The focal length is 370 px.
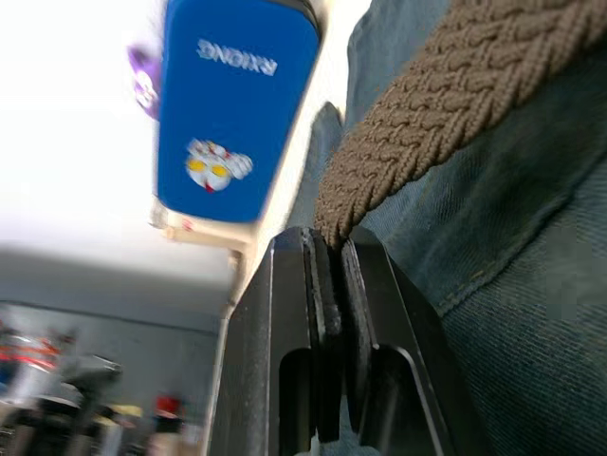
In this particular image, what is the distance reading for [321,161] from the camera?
319mm

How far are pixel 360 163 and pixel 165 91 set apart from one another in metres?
0.436

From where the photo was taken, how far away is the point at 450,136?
63 millimetres

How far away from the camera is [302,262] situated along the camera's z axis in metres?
0.070

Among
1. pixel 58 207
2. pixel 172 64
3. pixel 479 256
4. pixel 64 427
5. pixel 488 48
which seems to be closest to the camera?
pixel 488 48

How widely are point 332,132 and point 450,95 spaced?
247mm

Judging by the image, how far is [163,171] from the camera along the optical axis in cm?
54.5

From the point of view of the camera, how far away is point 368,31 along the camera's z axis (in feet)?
0.903

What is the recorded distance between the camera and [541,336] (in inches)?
3.13

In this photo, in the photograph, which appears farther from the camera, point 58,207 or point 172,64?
point 58,207

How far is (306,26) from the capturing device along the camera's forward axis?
39.8cm

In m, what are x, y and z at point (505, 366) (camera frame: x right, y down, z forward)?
(0.047, 0.033, 0.085)

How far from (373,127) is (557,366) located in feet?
0.203

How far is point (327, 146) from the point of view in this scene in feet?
1.010

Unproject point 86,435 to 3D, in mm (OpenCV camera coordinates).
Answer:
(-135, 131, 228)

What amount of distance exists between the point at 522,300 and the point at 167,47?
0.434 metres

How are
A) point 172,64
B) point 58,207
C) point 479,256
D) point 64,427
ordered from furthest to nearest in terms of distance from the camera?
point 58,207, point 172,64, point 64,427, point 479,256

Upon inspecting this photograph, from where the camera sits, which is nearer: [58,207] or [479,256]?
[479,256]

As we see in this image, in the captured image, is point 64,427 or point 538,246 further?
point 64,427

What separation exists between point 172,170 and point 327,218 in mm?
510

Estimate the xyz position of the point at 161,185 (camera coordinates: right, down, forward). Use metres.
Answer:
(-0.216, -0.058, 0.566)

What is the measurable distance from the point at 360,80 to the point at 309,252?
0.229m

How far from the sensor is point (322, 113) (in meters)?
0.333
